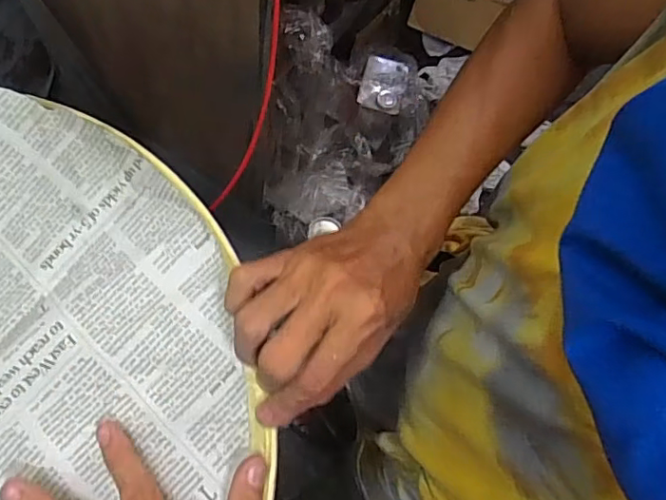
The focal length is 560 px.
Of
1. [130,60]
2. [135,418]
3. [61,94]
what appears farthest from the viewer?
[61,94]

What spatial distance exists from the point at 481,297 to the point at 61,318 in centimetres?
27.6

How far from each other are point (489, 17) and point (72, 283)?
1446 mm

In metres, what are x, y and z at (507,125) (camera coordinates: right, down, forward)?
(0.118, -0.086, 0.392)

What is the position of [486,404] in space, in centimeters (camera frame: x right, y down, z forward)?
(9.3, 9.4, 36.2)

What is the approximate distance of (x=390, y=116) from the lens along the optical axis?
133.2 centimetres

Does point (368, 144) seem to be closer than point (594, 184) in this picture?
No

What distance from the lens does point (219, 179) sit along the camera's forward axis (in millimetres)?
1294

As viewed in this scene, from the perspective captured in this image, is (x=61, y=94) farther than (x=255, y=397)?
Yes

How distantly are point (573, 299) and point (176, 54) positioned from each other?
876 mm

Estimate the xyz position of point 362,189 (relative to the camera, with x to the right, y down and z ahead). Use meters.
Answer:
(0.067, -0.146, 1.349)

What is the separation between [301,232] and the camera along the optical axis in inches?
54.17

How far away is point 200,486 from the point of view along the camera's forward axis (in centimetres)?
33.3

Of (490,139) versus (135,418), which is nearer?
(135,418)

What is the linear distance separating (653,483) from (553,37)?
29.3 centimetres

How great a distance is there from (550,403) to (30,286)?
12.71 inches

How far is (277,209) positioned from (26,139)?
3.163 feet

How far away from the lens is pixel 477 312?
0.389 m

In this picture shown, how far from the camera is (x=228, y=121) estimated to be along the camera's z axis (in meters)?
1.057

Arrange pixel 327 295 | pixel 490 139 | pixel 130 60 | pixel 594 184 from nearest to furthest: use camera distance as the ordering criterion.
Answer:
1. pixel 594 184
2. pixel 327 295
3. pixel 490 139
4. pixel 130 60

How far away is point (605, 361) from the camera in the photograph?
0.747ft

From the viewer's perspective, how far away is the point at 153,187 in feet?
1.215

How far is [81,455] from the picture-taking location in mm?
337
